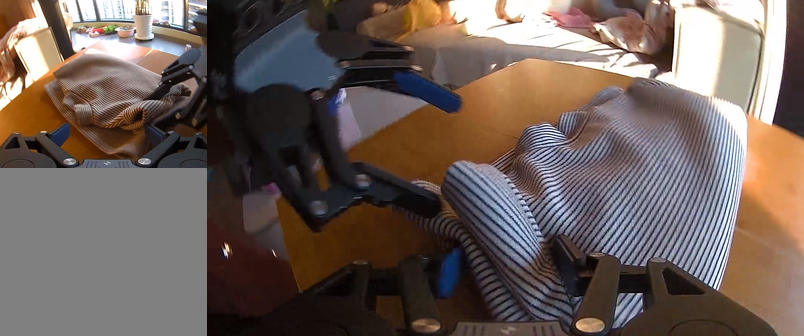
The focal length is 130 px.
Q1. How far away from the viewer does the pale armrest at (38, 50) sit in centimetres? A rough figure will do.
A1. 65

Q2. The wooden table at (27, 114) — depth in centimetres? A rough figure will do.
A2. 28

Q3. In this image, which is closer: the potted plant at (143, 24) or the striped sweater at (106, 82)?
A3. striped sweater

Q4. Guess how far the surface at (185, 72) is from the lens. In centimetres, please. A rough figure will do.
A4. 18

Q5. Tell me the distance from the viewpoint to the surface at (1, 68). In centimetres, please. A rough figure will do.
A5. 69

